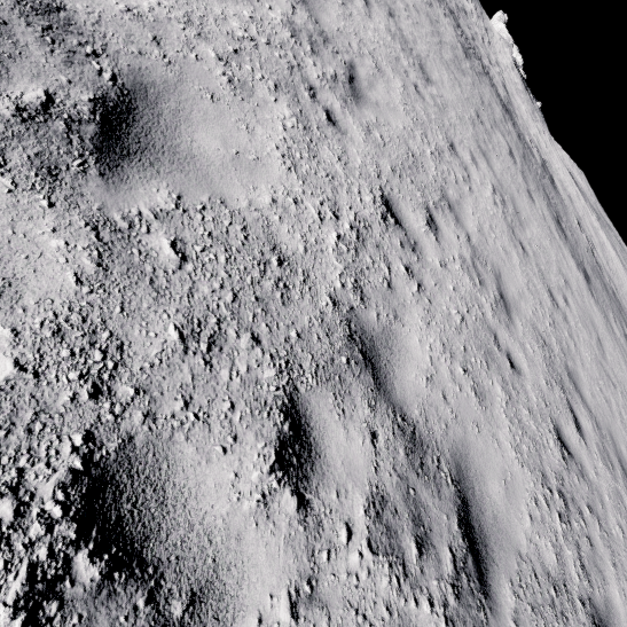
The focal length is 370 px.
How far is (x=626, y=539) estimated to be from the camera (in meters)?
5.29

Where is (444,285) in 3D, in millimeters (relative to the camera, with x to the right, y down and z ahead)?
(1697, -361, 4709)

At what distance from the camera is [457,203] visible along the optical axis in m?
6.46

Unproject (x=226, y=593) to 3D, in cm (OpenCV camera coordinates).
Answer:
(-40, 127, 170)

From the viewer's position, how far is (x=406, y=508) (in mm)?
2694

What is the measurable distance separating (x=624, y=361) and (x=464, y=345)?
33.0 ft

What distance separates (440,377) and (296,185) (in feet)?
7.94

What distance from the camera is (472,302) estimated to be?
513 centimetres

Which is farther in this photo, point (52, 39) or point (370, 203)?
point (370, 203)

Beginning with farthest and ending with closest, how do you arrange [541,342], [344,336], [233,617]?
[541,342], [344,336], [233,617]

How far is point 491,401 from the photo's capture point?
4.28 m

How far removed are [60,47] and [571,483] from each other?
272 inches

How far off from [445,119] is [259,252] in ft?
23.7

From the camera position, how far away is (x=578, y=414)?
20.3 ft

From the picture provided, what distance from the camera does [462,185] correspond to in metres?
7.02

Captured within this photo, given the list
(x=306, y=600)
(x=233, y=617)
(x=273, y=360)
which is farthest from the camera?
(x=273, y=360)

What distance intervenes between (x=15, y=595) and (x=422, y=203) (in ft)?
18.0

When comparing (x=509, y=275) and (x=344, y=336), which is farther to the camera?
(x=509, y=275)

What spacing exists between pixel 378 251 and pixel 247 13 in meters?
3.18

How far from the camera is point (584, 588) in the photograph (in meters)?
3.93

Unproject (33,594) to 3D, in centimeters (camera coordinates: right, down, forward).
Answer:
(-97, 97, 131)

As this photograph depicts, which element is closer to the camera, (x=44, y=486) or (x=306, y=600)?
(x=44, y=486)

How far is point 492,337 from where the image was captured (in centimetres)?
508
